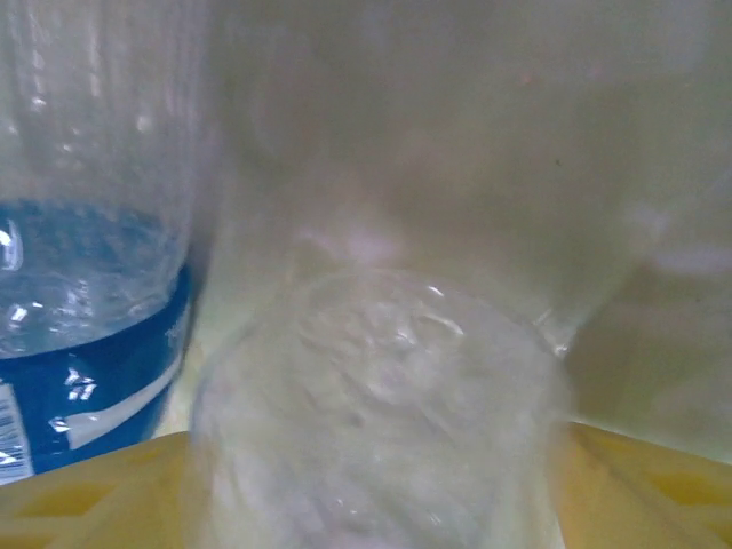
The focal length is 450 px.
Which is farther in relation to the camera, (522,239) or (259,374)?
(259,374)

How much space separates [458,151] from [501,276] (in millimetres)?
26

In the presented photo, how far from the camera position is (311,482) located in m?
0.143

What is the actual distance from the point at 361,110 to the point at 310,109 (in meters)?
0.012

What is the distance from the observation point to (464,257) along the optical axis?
0.299 ft

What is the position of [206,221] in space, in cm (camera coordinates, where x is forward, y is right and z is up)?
(11.7, -4.3, 1.4)

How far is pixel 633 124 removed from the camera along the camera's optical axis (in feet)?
0.228

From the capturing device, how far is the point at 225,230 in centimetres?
11.6

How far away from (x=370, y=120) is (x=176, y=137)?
0.173 ft

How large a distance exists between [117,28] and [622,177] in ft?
0.370

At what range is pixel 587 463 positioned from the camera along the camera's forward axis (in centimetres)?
7.6

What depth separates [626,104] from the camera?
0.069 metres

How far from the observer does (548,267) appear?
0.279 ft

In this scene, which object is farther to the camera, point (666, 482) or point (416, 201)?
point (416, 201)

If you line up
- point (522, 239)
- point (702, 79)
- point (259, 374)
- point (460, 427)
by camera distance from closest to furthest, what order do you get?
point (702, 79)
point (522, 239)
point (460, 427)
point (259, 374)

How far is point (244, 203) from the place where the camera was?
0.358 feet

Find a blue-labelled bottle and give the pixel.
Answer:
(80, 332)

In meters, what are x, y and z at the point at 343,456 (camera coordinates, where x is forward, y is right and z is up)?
(0.134, -0.008, -0.055)
